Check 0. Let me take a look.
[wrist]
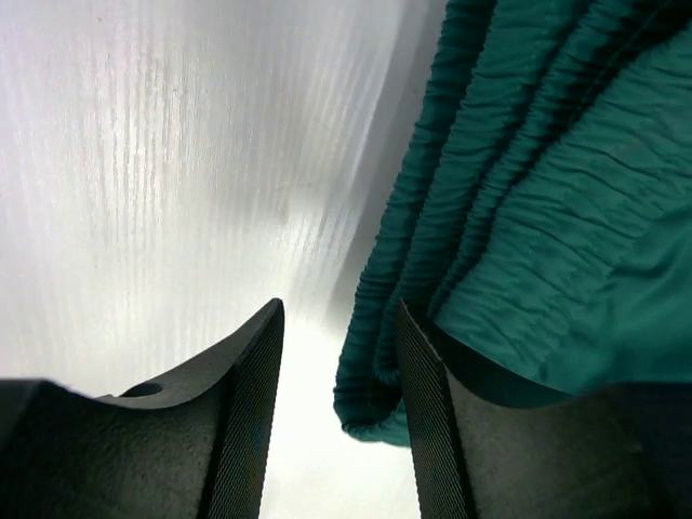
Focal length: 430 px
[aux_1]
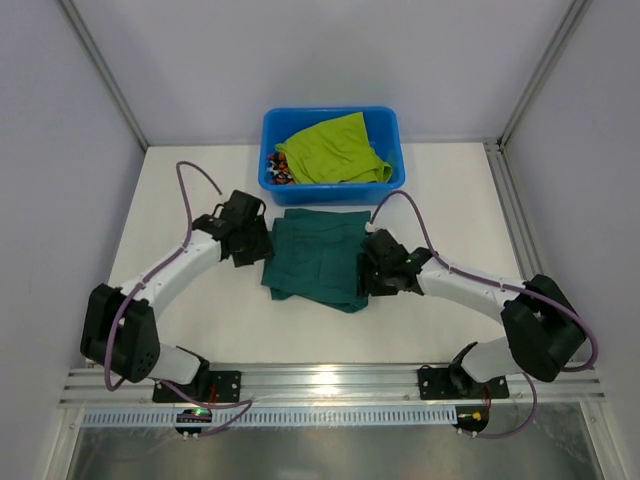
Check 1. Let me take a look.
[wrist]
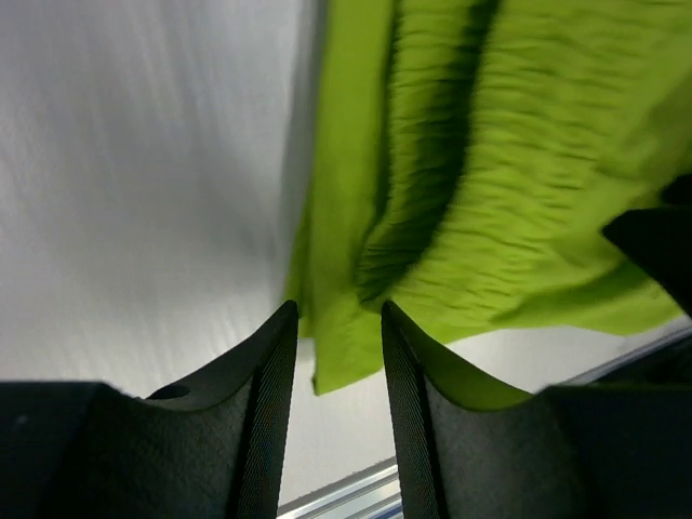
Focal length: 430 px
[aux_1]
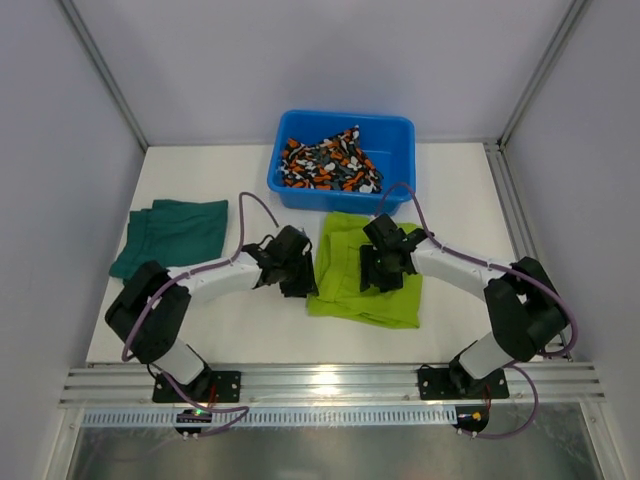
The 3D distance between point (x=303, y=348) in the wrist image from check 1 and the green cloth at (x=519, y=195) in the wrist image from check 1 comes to 112 millimeters.
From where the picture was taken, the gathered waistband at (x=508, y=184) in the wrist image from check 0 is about 150 millimeters away.
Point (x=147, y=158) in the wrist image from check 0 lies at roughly 162 millimeters from the camera.
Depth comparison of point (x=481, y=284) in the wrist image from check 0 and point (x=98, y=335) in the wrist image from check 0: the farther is point (x=98, y=335) in the wrist image from check 0.
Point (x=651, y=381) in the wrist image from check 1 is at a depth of 368 millimeters.
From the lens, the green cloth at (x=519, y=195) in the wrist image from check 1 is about 131 millimeters away.
